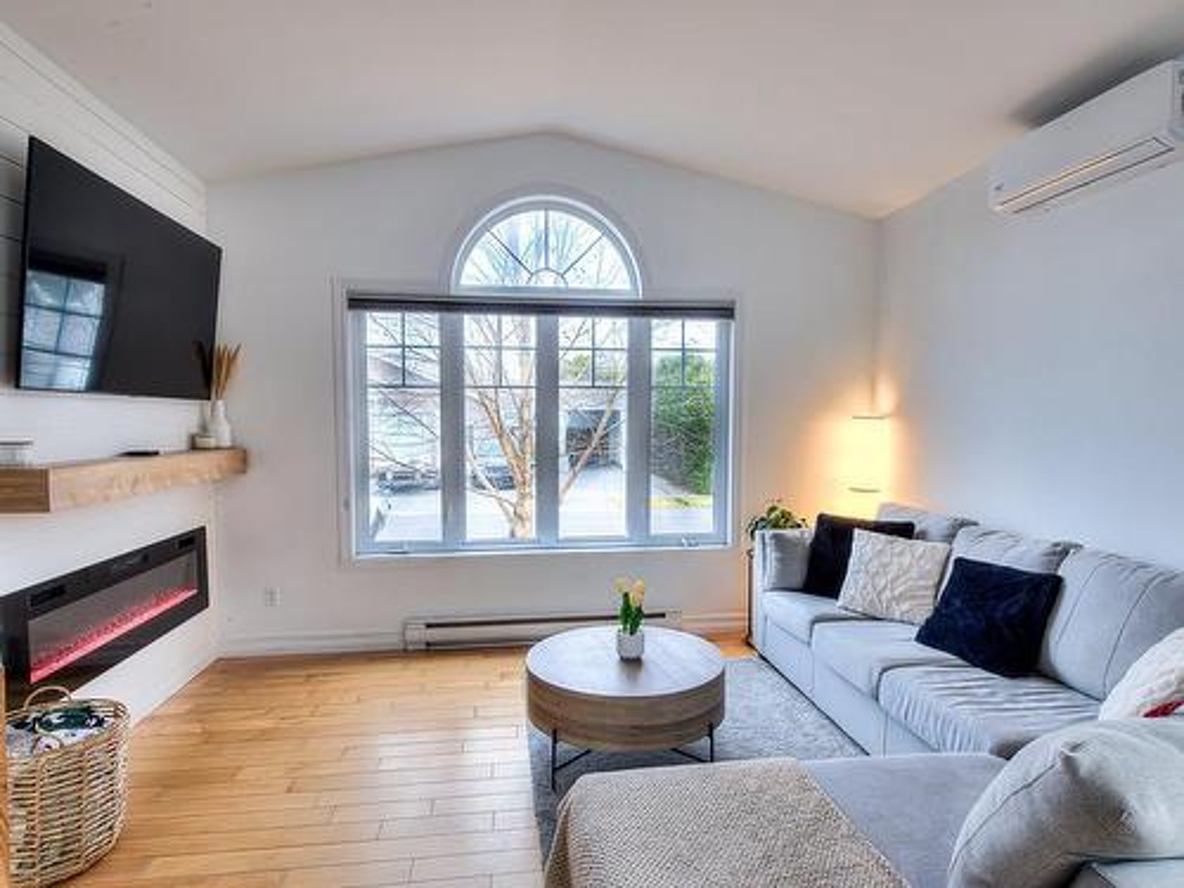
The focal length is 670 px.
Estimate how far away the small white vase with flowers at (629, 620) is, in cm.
268.9
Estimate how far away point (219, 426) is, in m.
3.676
